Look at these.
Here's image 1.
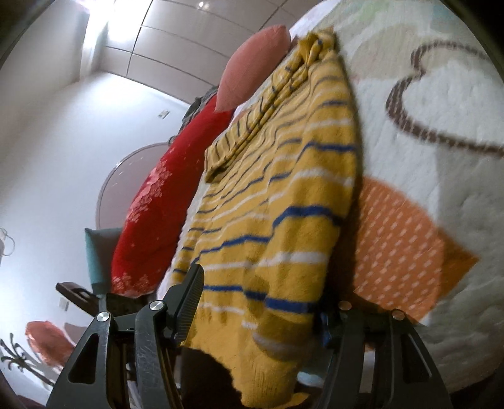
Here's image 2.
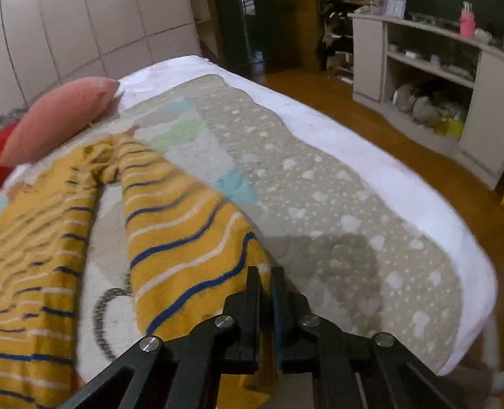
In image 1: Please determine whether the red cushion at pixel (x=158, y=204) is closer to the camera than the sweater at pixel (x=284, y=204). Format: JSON {"result": false}
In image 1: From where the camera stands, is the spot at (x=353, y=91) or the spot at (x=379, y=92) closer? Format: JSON {"result": "spot at (x=379, y=92)"}
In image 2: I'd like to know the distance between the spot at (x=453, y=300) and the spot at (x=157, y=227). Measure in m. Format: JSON {"result_m": 0.242}
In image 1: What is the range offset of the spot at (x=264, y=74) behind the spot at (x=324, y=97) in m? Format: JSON {"result_m": 0.406}
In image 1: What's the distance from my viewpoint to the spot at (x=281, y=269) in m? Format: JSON {"result_m": 0.092}
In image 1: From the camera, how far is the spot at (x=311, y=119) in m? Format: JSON {"result_m": 0.124}
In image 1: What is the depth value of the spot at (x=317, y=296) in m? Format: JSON {"result_m": 0.080}
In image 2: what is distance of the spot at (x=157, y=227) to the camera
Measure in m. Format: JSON {"result_m": 0.176}
